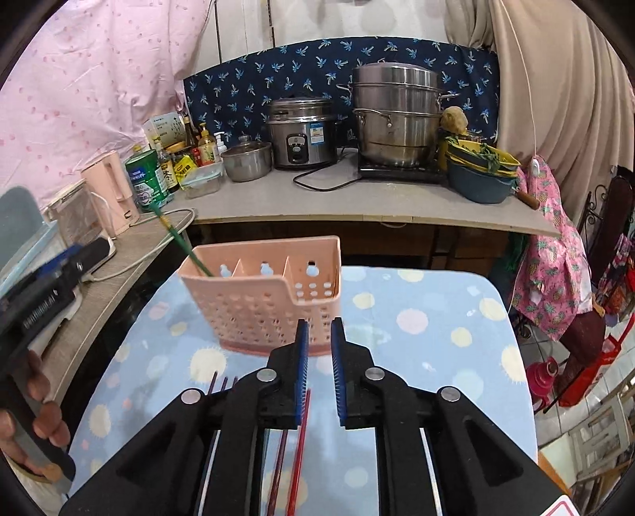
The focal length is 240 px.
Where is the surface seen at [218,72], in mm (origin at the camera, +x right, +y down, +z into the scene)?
(-465, -893, 795)

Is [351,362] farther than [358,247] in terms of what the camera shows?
No

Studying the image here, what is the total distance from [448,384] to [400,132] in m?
0.629

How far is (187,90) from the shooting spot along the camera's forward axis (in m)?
0.853

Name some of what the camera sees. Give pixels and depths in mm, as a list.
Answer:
- spotted cloth [417, 318]: 346 mm

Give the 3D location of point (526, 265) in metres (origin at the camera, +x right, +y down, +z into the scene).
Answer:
(0.701, -0.003, 0.611)

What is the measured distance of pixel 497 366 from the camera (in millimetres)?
255

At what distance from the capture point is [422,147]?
63.1cm

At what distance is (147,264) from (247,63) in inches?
37.04

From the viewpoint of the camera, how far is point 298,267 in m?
0.300

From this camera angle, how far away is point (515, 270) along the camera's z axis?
2.178ft

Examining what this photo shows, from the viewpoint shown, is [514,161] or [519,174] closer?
[514,161]

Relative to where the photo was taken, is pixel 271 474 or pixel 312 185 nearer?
pixel 271 474

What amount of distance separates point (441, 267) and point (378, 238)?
268mm

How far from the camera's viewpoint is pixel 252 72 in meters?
0.797

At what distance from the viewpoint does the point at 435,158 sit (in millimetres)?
690

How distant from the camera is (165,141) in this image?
83.8 centimetres

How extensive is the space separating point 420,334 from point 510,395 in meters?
0.168
